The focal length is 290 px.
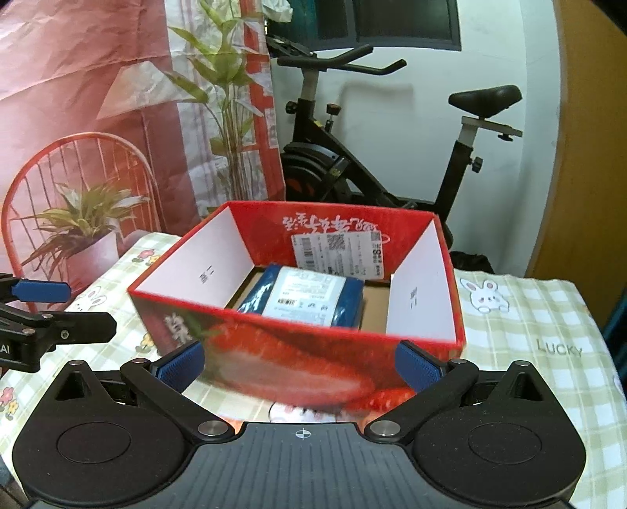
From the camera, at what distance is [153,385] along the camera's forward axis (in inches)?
2.76

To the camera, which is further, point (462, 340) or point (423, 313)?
point (423, 313)

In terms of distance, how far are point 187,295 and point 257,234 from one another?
0.503ft

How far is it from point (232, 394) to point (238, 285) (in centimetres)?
17.9

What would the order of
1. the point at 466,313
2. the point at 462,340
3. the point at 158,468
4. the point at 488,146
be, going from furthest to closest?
the point at 488,146 > the point at 466,313 > the point at 462,340 > the point at 158,468

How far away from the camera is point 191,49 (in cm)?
56.7

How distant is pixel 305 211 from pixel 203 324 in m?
0.22

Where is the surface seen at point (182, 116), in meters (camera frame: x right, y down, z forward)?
(-0.306, -0.411, 0.638)

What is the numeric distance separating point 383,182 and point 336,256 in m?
0.94

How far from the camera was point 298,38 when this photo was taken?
3.782ft

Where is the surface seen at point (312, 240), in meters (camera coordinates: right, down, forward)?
(0.017, -0.047, 0.417)

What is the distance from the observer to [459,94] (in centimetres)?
65.4

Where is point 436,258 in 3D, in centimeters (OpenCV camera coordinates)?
(14.4, -1.7, 28.5)

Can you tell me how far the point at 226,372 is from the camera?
276mm

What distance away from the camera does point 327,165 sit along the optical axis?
102.1 cm

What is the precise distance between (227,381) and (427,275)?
0.782 ft

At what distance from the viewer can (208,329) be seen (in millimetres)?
240

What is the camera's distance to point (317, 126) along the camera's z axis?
970 millimetres

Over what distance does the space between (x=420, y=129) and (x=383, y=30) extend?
522mm

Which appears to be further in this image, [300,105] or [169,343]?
[300,105]

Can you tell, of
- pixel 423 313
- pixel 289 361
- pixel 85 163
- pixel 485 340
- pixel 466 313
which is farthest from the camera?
pixel 85 163

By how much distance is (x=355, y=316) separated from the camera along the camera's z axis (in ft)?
1.11

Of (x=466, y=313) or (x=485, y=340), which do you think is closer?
(x=485, y=340)
